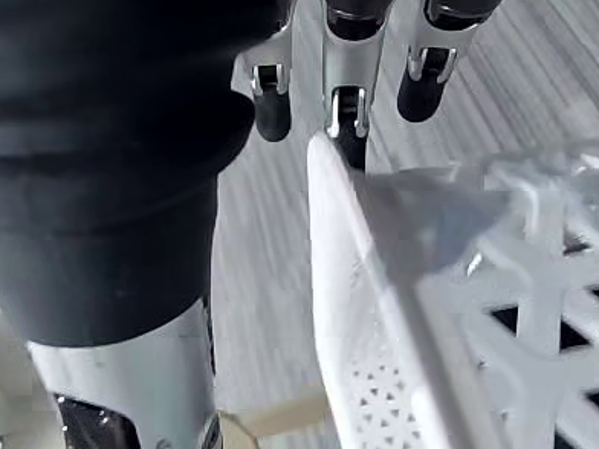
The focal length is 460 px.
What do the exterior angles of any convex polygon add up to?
They always add up to 360 degrees.
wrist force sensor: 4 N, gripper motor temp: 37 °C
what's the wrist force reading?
4 N
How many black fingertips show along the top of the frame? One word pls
Three
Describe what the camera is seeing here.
A black and silver robot hand is next to a white plastic basket with cut-out holes, on a grey streaked surface.
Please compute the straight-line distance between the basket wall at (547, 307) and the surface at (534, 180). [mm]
31 millimeters
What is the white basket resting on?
It's on a grey surface with a streaky, wood-like grain.
